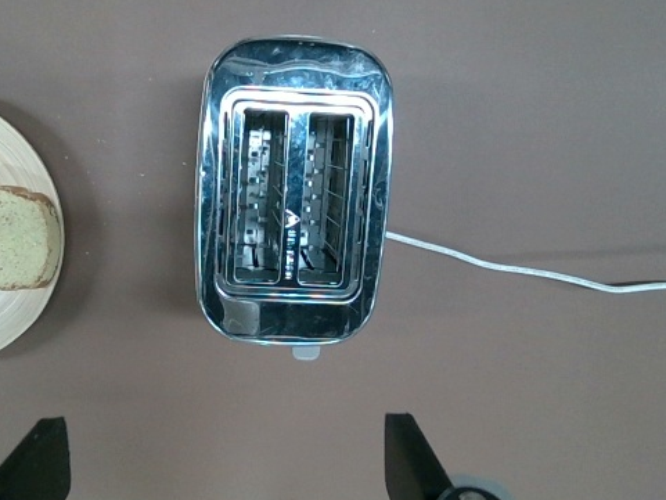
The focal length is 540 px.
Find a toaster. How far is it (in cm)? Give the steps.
Location: (294, 140)
Edge pixels: (281, 343), (303, 36)
Size in pixels = sqrt((303 - 281)^2 + (343 - 36)^2) = 308 px
Physical size: about 24.7 cm
Distance from the camera = focal length * physical size / size in pixels = 540 * 24.7 / 308 = 43.3 cm
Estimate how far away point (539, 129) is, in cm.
60.9
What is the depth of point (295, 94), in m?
0.414
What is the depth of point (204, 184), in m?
0.425
